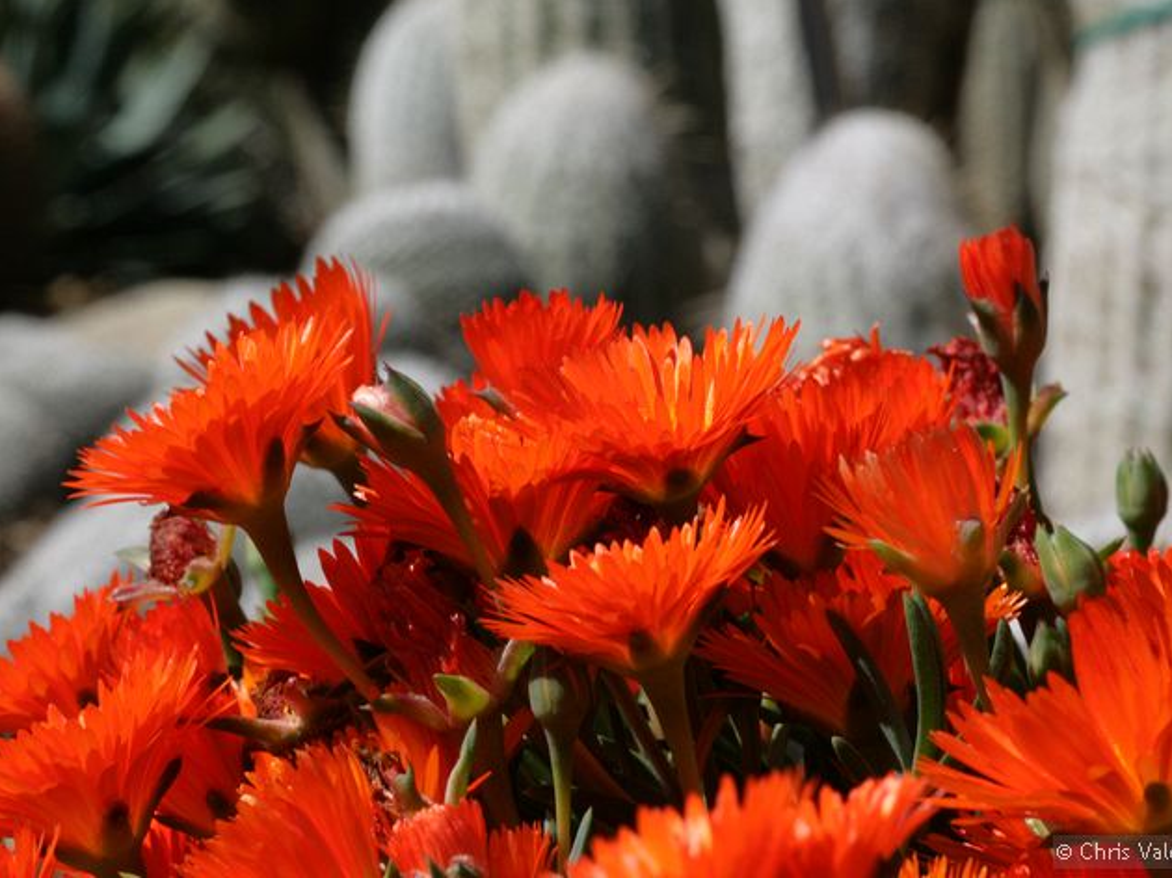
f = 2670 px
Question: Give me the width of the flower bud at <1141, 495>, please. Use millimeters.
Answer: 9 mm

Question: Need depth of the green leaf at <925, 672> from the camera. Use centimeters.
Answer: 40.9 cm

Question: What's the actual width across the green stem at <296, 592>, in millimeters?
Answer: 3 mm

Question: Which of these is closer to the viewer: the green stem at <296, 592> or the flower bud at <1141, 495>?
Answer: The green stem

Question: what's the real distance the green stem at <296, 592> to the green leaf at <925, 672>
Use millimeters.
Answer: 99 mm

